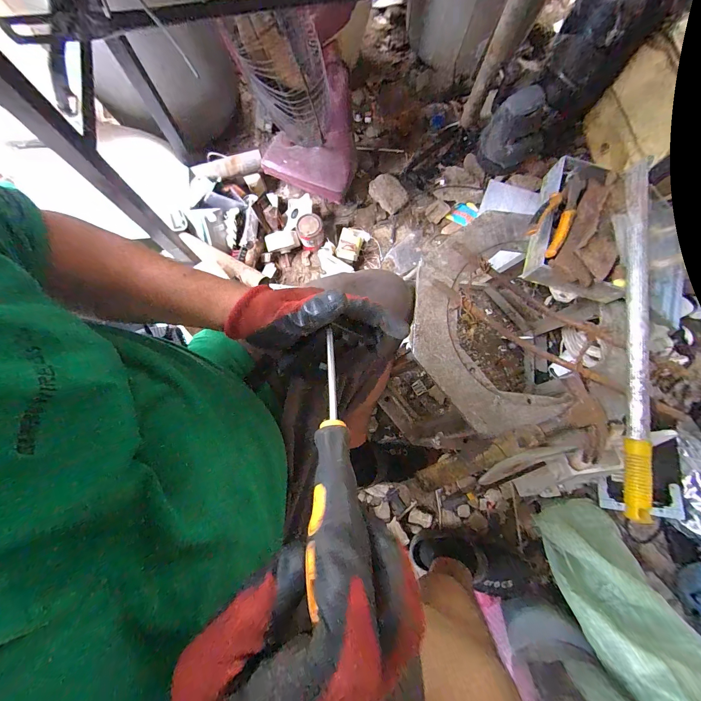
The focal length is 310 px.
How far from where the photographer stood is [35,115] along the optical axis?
1.131 feet

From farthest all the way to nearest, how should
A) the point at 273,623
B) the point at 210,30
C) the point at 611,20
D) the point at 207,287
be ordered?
the point at 611,20
the point at 210,30
the point at 207,287
the point at 273,623

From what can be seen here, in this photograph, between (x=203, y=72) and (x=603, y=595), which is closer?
(x=603, y=595)

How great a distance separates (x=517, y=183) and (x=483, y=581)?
1.094 m

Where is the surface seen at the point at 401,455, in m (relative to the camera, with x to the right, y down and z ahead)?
(0.133, 0.271, 0.792)

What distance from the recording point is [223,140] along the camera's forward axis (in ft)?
3.354

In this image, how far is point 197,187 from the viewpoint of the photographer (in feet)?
2.715

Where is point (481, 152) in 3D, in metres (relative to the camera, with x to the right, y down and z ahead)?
(0.399, -0.599, 0.920)

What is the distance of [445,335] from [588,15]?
3.352ft

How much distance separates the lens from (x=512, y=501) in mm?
790

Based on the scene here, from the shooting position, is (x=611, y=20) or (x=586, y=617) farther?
(x=611, y=20)

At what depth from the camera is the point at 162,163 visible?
0.814 metres

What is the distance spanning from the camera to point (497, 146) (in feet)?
2.850

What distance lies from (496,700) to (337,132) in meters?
1.043

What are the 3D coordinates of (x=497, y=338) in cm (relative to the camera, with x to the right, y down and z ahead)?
(42.5, -3.3, 88.1)

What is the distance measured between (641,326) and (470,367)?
0.796 feet

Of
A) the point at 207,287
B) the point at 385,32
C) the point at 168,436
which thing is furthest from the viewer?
the point at 385,32

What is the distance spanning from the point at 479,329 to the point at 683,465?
575mm

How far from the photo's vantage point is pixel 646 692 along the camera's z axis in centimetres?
52.2

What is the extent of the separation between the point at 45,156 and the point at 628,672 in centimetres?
161.2

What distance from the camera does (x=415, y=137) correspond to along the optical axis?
99.8 centimetres

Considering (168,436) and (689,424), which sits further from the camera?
(689,424)

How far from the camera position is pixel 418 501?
803 millimetres
